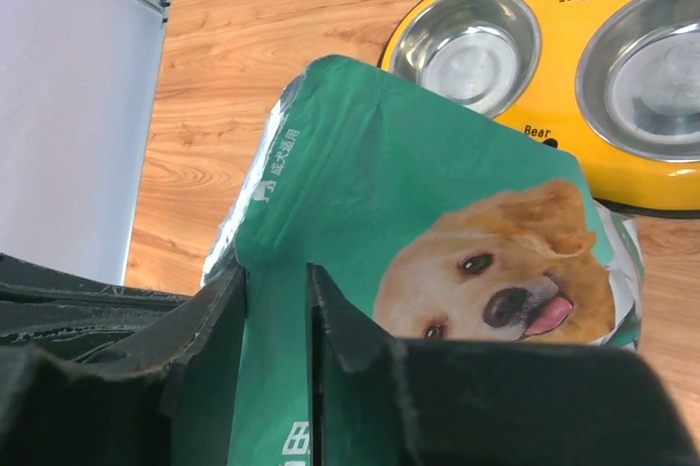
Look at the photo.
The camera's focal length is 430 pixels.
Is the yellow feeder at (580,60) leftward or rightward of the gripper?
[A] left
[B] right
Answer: [B]
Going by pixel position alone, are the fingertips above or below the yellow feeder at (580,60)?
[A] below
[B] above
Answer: [A]
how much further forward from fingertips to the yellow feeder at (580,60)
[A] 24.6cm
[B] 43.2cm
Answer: [A]
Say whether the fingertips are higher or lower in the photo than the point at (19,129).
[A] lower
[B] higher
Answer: [A]
